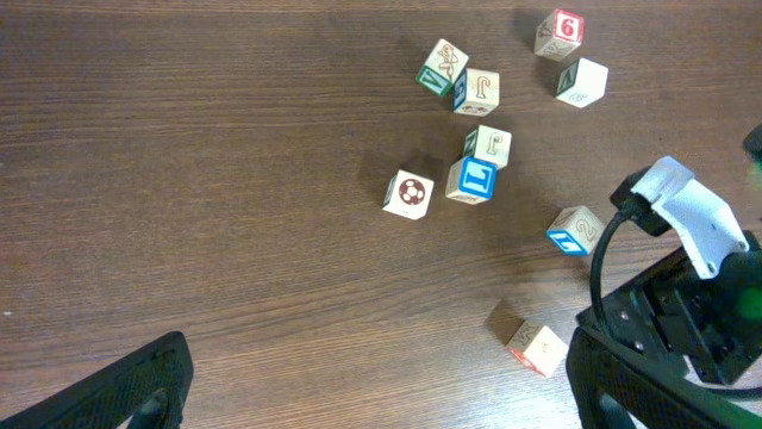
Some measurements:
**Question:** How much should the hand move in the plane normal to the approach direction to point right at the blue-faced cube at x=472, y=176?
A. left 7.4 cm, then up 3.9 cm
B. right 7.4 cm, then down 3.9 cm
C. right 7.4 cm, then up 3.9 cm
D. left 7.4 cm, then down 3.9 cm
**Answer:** B

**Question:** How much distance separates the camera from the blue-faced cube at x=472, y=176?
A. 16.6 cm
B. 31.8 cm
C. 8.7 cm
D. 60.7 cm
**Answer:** B

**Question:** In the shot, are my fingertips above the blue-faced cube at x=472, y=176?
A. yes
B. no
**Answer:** B

